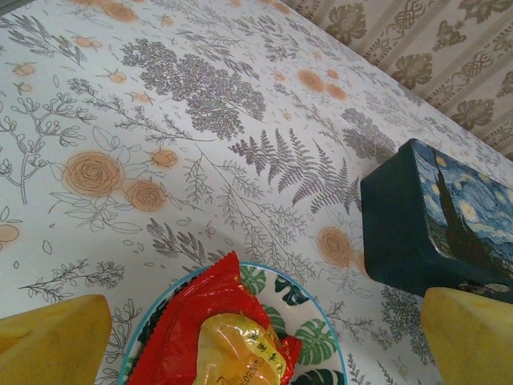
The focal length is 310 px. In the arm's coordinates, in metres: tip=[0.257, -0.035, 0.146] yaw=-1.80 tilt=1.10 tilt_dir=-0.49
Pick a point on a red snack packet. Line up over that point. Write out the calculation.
Red snack packet: pixel (210, 321)
Going straight down, the gripper lands at: (192, 344)
Offset right in the picture ≈ 0.011 m
Offset up in the picture ≈ 0.014 m
Picture right, in the arm's axes = (cos(yaw), sin(yaw)) = (cos(-1.80), sin(-1.80)) = (-0.227, -0.974)
Picture up, in the arm's axes = (-sin(yaw), cos(yaw)) = (0.974, -0.227)
Move = offset right * picture right + offset up * picture up = 0.011 * (-0.227, -0.974) + 0.014 * (0.974, -0.227) = (0.011, -0.014) m
New position = tip + move = (0.257, -0.035) + (0.011, -0.014) = (0.268, -0.049) m
Distance to move = sqrt(0.011^2 + (-0.014)^2) = 0.018 m
Lined up already (within 0.02 m)? 0.018 < 0.02, so yes
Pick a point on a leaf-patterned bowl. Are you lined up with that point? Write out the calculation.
Leaf-patterned bowl: pixel (311, 337)
Going straight down, the gripper lands at: (192, 344)
Offset right in the picture ≈ 0.077 m
Offset up in the picture ≈ 0.009 m
Picture right, in the arm's axes = (cos(yaw), sin(yaw)) = (cos(-1.80), sin(-1.80)) = (-0.227, -0.974)
Picture up, in the arm's axes = (-sin(yaw), cos(yaw)) = (0.974, -0.227)
Move = offset right * picture right + offset up * picture up = 0.077 * (-0.227, -0.974) + 0.009 * (0.974, -0.227) = (-0.009, -0.077) m
New position = tip + move = (0.257, -0.035) + (-0.009, -0.077) = (0.248, -0.112) m
Distance to move = sqrt((-0.009)^2 + (-0.077)^2) = 0.078 m
Lined up (within 0.02 m)? 0.078 >= 0.02, so no
